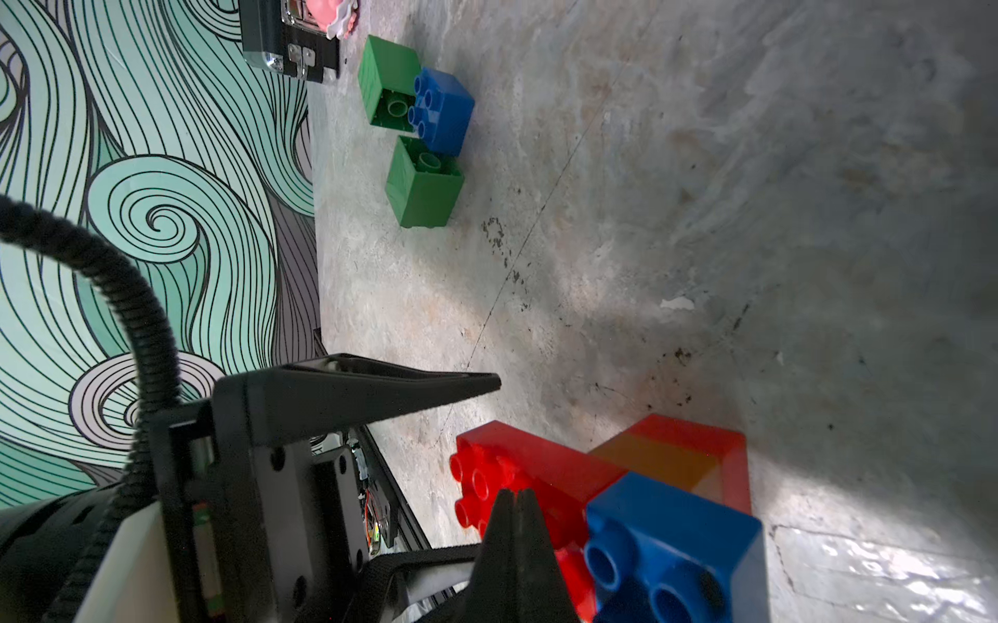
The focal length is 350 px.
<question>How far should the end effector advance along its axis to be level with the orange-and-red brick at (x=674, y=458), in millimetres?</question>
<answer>11 millimetres</answer>
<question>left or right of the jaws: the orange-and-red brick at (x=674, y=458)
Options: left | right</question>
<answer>right</answer>
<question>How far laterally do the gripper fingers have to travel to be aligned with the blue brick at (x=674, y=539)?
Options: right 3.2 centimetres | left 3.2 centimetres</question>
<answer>right 3.2 centimetres</answer>
